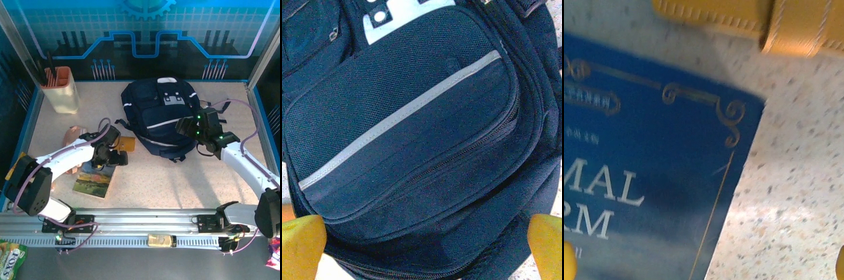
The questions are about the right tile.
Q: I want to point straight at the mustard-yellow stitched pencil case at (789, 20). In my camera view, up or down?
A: up
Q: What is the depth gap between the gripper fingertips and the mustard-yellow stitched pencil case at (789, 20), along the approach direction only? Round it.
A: about 4 centimeters
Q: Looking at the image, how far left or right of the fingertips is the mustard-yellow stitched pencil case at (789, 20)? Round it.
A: 3 centimeters right
